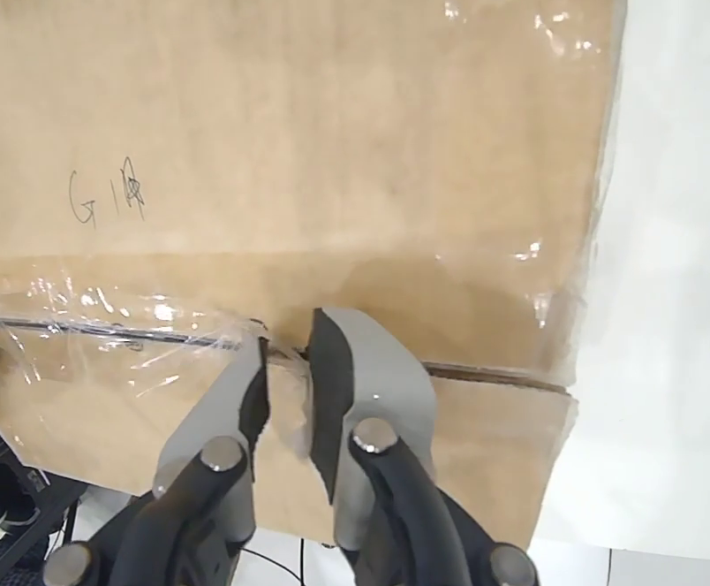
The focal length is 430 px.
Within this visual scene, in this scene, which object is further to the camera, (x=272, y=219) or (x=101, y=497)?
(x=101, y=497)

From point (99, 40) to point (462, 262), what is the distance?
0.12m

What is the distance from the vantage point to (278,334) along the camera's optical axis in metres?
0.13

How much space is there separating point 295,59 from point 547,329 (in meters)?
0.09

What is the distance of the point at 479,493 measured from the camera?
141mm

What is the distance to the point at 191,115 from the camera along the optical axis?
4.46 inches

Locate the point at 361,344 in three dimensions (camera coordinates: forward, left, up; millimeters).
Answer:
(102, -1, -13)

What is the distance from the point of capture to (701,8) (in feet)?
0.69

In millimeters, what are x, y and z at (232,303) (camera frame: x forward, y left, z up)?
(134, 39, -5)

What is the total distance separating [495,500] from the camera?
141mm

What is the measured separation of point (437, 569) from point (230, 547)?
0.131ft

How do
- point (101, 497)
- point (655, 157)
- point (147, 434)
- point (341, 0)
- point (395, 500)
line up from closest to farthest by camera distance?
point (395, 500), point (341, 0), point (147, 434), point (655, 157), point (101, 497)

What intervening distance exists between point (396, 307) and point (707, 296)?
0.818 feet

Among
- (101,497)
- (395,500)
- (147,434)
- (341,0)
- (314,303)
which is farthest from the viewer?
(101,497)

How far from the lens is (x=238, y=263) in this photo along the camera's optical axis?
127 millimetres

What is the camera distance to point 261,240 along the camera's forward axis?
0.12m

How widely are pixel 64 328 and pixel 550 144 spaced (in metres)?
0.18

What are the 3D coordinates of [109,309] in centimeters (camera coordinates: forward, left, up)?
(14.9, 9.0, -0.7)

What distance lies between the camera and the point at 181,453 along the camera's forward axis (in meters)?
0.08

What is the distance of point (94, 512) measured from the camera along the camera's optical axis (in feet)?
4.74

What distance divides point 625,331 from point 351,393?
26.6cm

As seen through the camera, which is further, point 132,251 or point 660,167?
point 660,167
